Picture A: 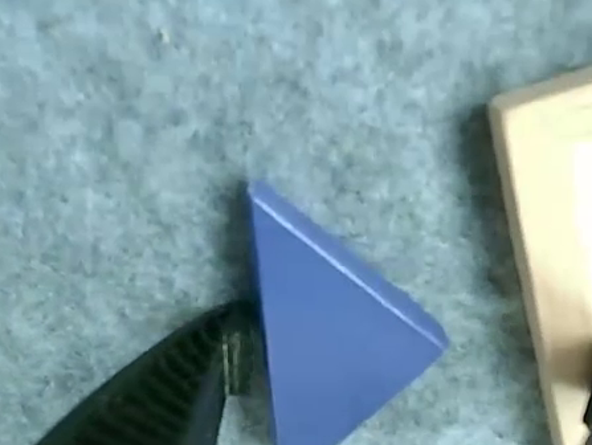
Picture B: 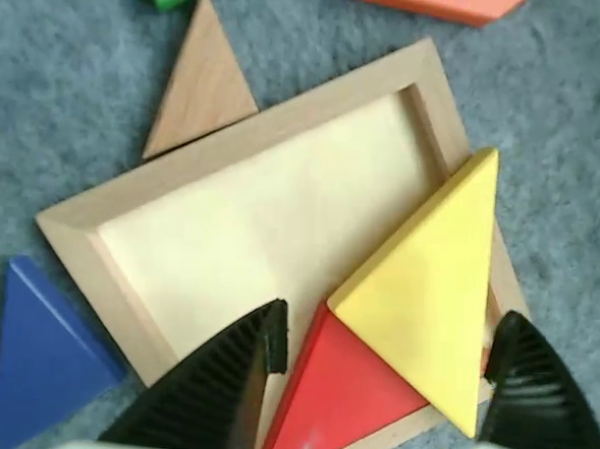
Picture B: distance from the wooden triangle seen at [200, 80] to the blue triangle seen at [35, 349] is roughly 8.8 cm
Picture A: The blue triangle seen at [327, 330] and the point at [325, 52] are 4.8 cm apart.
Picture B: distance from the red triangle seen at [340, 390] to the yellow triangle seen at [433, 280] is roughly 4.7 cm
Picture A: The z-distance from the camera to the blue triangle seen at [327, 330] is 10.6 cm.
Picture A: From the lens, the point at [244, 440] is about 12.9 cm away.
